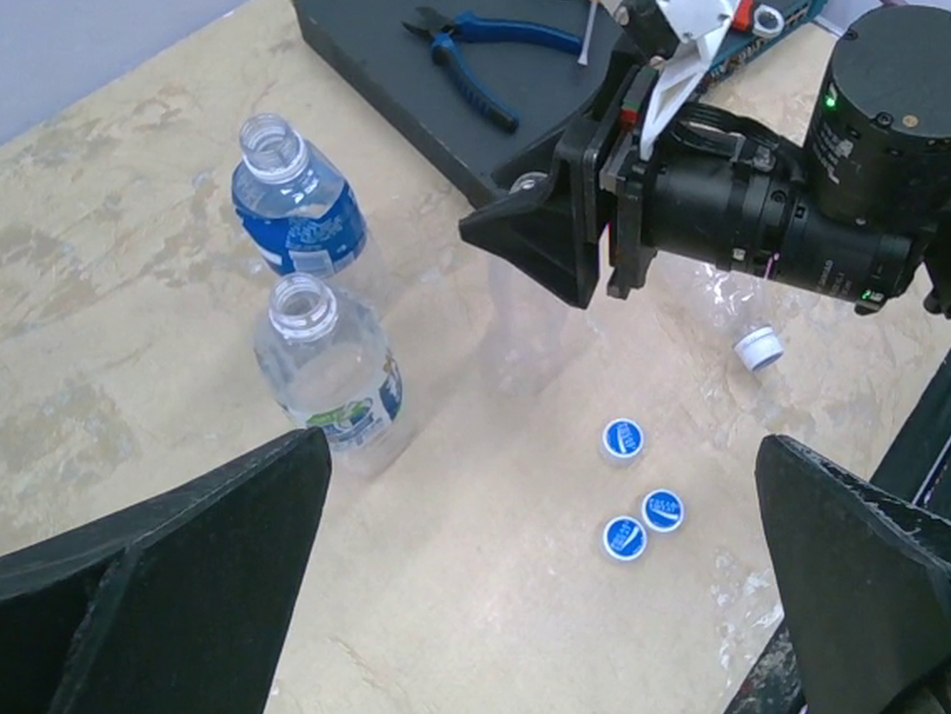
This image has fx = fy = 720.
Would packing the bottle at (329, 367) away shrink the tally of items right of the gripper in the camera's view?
No.
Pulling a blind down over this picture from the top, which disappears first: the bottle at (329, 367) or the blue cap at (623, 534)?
The bottle.
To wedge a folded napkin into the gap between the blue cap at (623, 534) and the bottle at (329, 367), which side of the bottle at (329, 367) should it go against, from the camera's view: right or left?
Right.
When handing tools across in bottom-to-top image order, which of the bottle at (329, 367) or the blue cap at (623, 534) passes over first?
The blue cap.
